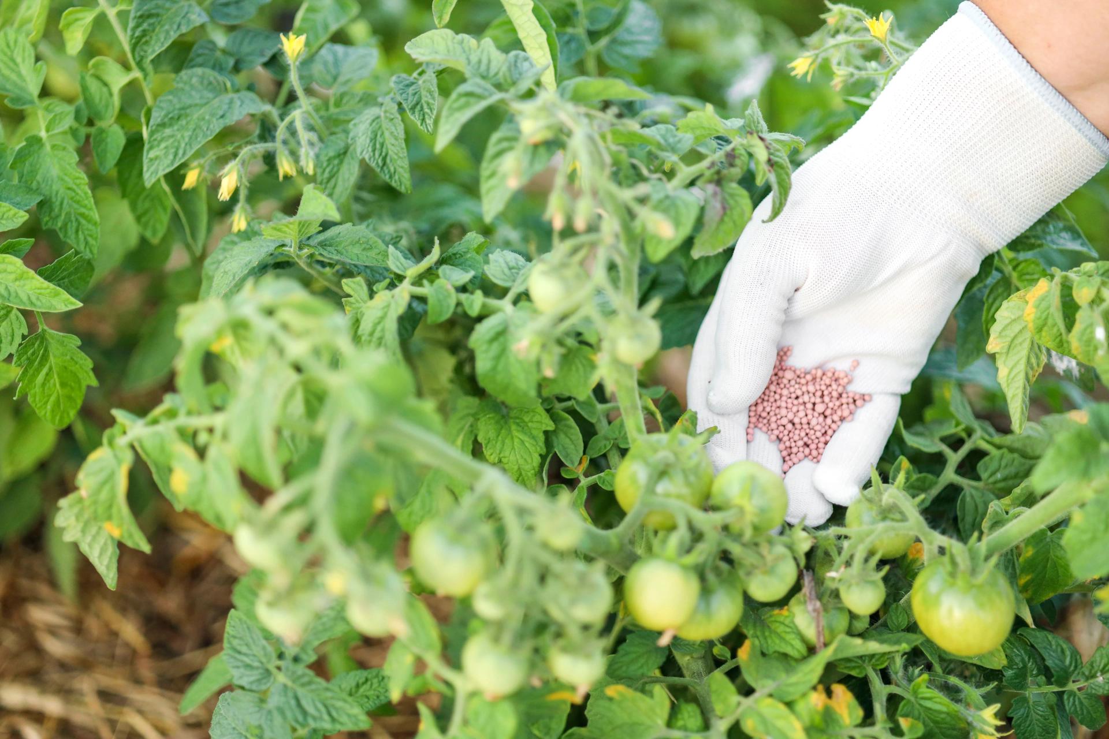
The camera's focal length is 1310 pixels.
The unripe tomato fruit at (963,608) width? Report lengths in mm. 41
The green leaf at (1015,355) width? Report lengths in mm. 28
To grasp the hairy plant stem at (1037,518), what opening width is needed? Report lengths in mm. 9
